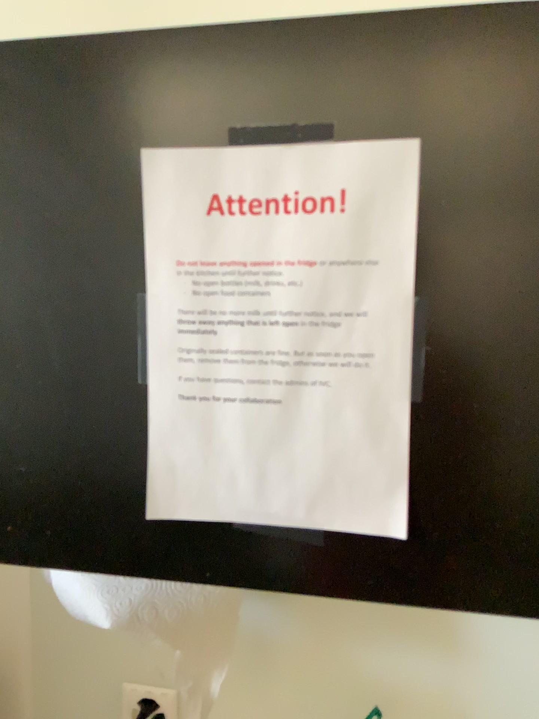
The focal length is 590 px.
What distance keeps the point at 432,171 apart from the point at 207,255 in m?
0.18

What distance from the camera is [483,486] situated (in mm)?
444

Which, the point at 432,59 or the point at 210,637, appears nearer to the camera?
the point at 432,59

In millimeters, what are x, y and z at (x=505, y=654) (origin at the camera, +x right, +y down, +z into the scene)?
(321, 410, 801)

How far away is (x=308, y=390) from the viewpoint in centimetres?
46

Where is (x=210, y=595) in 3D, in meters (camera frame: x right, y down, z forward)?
(-0.07, 0.29, 0.71)

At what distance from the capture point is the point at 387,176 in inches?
17.1

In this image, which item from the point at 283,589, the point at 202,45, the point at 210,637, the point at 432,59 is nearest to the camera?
the point at 432,59

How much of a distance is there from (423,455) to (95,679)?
0.75 meters

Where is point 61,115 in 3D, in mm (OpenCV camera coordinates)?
(-167, -191, 477)

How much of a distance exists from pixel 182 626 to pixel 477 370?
18.8 inches

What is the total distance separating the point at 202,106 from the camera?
0.46m

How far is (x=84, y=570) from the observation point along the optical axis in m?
0.56

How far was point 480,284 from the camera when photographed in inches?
16.9

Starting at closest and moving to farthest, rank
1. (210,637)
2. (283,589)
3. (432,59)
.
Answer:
(432,59) < (283,589) < (210,637)

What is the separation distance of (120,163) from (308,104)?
156 millimetres

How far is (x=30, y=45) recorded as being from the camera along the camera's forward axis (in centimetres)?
48

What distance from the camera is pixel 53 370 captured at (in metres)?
0.50

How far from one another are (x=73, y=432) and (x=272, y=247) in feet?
0.76

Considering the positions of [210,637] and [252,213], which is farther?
[210,637]

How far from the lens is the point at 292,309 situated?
460mm

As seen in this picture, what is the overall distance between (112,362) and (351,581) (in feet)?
0.86

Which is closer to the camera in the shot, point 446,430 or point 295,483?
point 446,430
